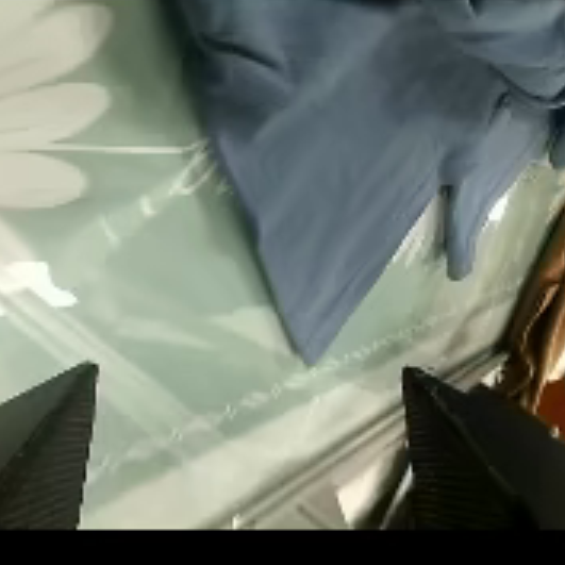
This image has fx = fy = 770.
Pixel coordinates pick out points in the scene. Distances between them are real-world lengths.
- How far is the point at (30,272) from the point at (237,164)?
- 81mm
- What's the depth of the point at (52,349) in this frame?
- 219mm
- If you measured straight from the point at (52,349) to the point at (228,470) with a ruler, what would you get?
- 160mm
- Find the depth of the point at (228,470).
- 358mm
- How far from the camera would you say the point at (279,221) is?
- 289mm
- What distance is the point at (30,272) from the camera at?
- 199mm
